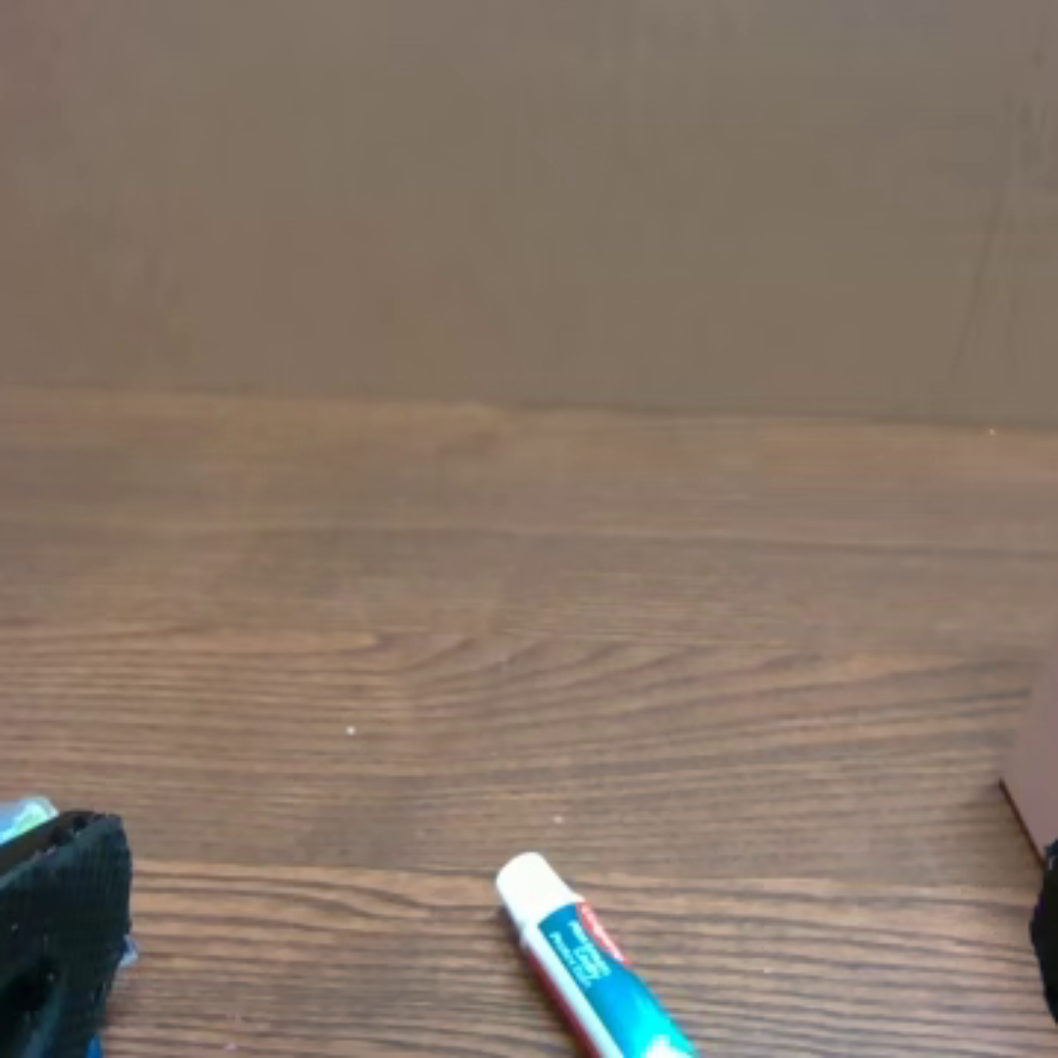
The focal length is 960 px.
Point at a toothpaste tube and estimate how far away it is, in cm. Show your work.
Pixel: (592, 965)
Edge pixels: (554, 996), (620, 946)
Span in pixels = sqrt((620 - 554)**2 + (996 - 946)**2) = 83 px
Actual span ~ 2.1 cm
Depth = focal length * actual span / span in pixels = 960 * 2.1 / 83 = 24.3 cm
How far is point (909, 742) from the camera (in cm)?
35.6
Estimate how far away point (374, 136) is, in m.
0.53
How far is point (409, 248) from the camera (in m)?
0.56
